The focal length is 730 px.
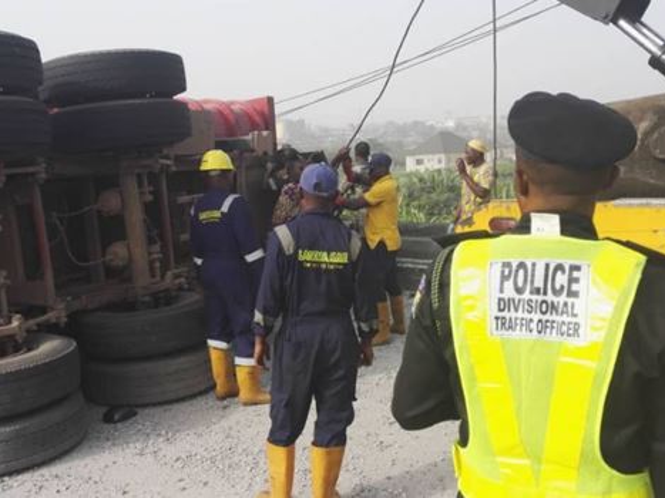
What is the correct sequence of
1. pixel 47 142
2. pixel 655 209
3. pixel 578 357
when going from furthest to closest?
pixel 47 142 > pixel 655 209 > pixel 578 357

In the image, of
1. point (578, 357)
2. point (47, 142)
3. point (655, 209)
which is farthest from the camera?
point (47, 142)

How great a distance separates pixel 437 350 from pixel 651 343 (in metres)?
0.48

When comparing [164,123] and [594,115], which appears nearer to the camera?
[594,115]

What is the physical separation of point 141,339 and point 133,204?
107 cm

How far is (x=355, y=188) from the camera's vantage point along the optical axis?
309 inches

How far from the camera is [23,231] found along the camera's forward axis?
5.68m

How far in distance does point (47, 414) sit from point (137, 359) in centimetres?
97

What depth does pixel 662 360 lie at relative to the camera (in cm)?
150

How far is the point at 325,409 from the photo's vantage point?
3.73 metres

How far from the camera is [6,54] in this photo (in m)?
4.35

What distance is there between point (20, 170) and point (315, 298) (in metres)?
2.31

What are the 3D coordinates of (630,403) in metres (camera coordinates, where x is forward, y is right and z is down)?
(1.53, 0.61, 0.32)

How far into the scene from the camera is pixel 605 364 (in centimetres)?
151

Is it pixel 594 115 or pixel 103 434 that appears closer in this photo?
pixel 594 115

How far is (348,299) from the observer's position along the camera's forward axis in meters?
3.83

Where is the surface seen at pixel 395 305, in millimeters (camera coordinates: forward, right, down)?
(6996, 591, 533)

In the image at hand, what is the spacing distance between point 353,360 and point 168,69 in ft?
9.66

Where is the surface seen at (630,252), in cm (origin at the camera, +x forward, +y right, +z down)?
(156, 62, 1)

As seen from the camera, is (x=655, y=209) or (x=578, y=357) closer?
(x=578, y=357)

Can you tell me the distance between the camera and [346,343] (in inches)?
147

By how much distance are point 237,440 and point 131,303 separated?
1.79 meters

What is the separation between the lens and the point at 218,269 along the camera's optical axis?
5387 millimetres
